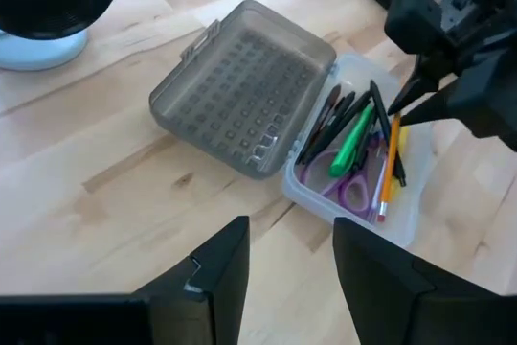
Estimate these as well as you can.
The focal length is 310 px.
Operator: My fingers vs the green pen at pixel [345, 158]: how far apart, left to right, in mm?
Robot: Right 74 mm.
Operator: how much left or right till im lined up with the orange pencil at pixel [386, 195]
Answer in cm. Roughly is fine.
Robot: Right 12 cm.
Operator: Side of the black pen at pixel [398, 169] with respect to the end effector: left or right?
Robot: Right.
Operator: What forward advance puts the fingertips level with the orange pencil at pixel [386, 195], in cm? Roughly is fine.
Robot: 20 cm.
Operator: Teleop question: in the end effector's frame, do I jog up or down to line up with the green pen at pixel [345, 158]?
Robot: Down.
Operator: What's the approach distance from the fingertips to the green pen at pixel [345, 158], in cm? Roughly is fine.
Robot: 22 cm.
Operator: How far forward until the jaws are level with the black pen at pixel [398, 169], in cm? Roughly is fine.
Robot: 23 cm.
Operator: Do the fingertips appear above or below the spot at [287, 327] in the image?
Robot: Above.
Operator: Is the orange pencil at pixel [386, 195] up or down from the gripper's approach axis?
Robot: Down.
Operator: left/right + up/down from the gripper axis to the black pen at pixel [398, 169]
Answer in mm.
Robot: Right 140 mm, down 56 mm.
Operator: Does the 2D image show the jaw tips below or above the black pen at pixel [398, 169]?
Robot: Below.
